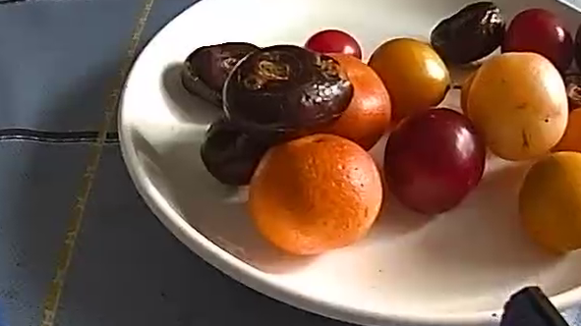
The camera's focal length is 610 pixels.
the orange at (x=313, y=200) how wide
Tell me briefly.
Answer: The true width of the orange at (x=313, y=200) is 4.6 centimeters.
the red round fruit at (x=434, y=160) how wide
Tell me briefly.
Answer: The true width of the red round fruit at (x=434, y=160) is 4.0 centimeters.
